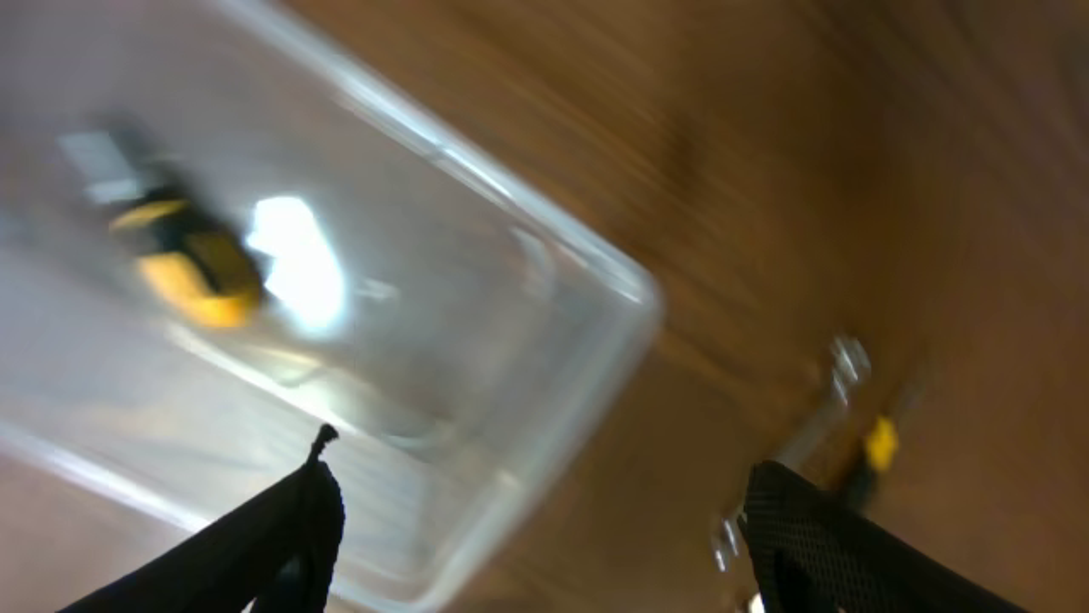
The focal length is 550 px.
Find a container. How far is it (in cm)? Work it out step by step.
Location: (448, 338)
Endpoints: (172, 523), (369, 72)
Size in pixels = √((369 − 172)² + (523 − 72)²) = 492 px
Actual size ≈ 28.1 cm
Depth = focal length × actual size / size in pixels = 550 × 28.1 / 492 = 31.4 cm
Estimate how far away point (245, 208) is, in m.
0.287
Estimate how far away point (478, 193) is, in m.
0.298
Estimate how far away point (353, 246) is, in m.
0.297
